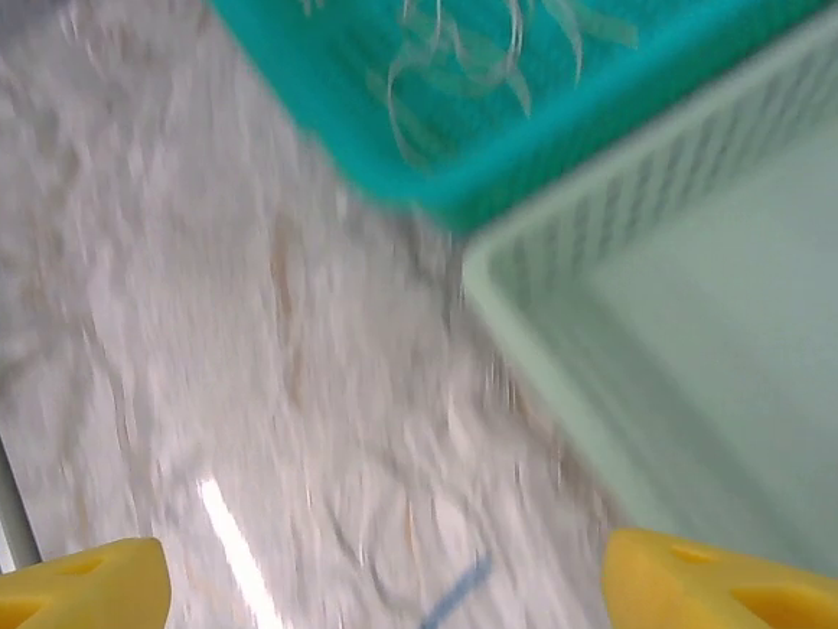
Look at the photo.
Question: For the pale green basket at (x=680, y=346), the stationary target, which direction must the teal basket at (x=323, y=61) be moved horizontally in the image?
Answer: right

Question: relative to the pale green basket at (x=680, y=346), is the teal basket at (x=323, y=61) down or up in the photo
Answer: up

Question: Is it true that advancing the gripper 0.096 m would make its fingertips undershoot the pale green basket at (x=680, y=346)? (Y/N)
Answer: Y

